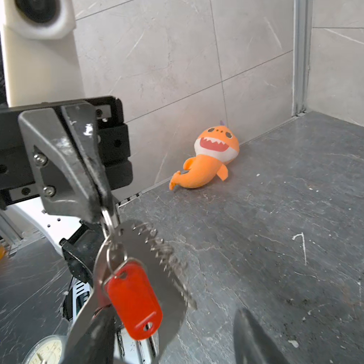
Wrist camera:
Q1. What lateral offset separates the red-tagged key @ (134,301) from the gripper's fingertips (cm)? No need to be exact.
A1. Left by 2cm

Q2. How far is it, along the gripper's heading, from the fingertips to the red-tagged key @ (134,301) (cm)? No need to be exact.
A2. Roughly 2cm

